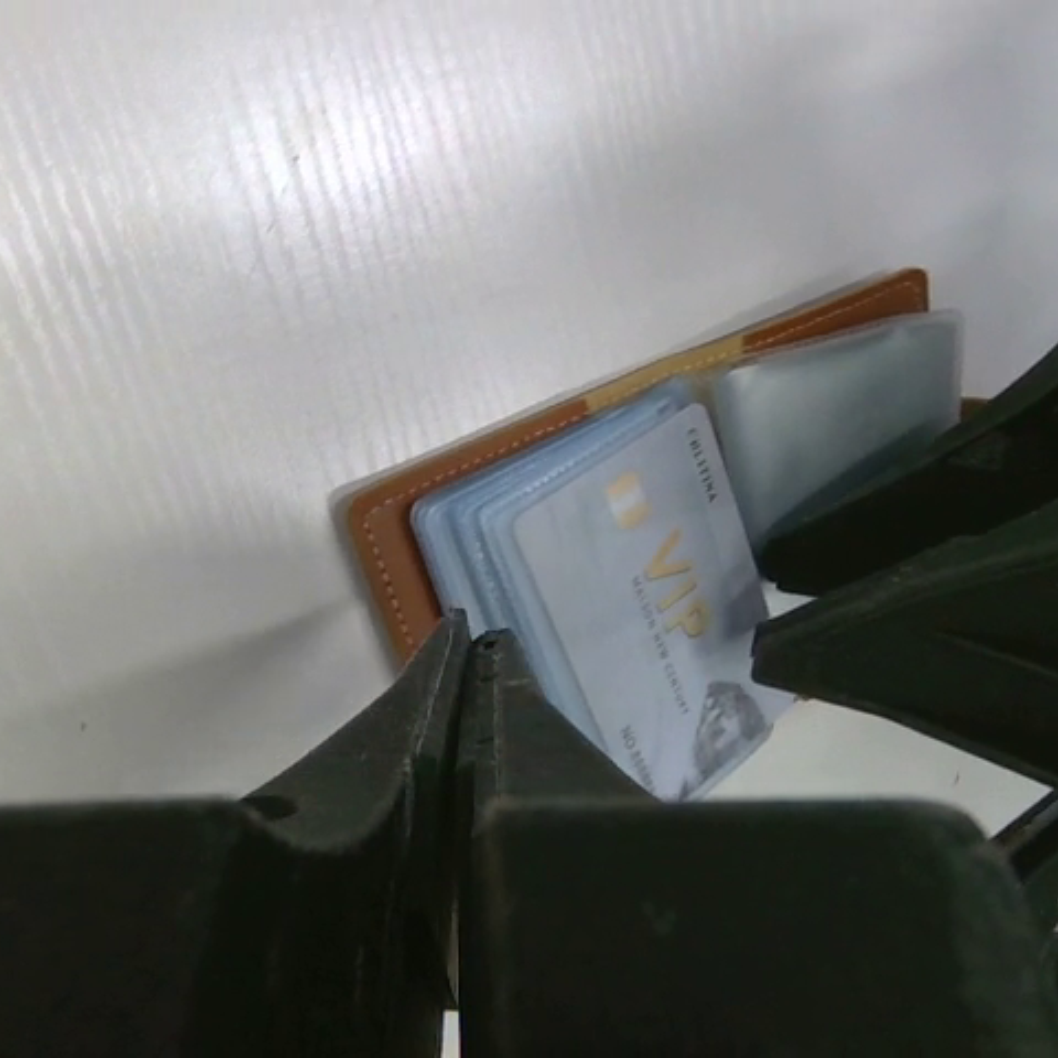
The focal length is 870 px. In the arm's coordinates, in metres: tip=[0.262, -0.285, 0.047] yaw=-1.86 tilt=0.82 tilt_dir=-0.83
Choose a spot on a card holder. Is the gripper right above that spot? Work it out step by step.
Card holder: at (375, 516)
Going straight down, the gripper lands at: (420, 610)
Offset right in the image ≈ -0.008 m
Offset up in the image ≈ 0.020 m
Image right, in the arm's axes = (cos(yaw), sin(yaw)) = (cos(-1.86), sin(-1.86)) = (-0.285, -0.958)
Image up, in the arm's axes = (-sin(yaw), cos(yaw)) = (0.958, -0.285)
Move = offset right × image right + offset up × image up = -0.008 × (-0.285, -0.958) + 0.020 × (0.958, -0.285) = (0.021, 0.002) m
Target = tip + move = (0.262, -0.285) + (0.021, 0.002) = (0.283, -0.283) m
Length of the move = √(0.021² + 0.002²) = 0.021 m
Lined up (within 0.02 m)? 0.021 ≥ 0.02, so no
